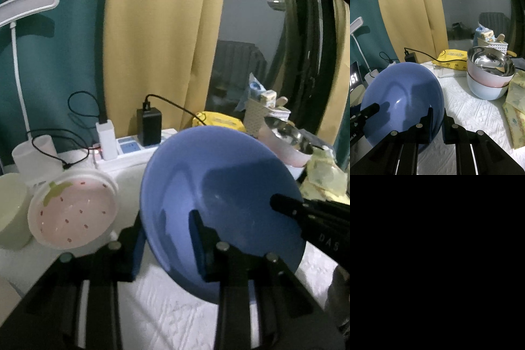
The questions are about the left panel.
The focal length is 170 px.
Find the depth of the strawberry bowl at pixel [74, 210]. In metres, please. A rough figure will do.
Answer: I'd estimate 0.20 metres.
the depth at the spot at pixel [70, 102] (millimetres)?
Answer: The camera is 257 millimetres from the spot at pixel [70, 102].
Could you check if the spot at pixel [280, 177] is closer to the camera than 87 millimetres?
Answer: no
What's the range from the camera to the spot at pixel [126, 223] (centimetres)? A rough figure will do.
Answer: Estimated at 21 centimetres.
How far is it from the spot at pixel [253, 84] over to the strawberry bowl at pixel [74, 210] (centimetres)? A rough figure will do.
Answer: They're about 48 centimetres apart.
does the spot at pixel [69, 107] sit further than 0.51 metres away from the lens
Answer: no
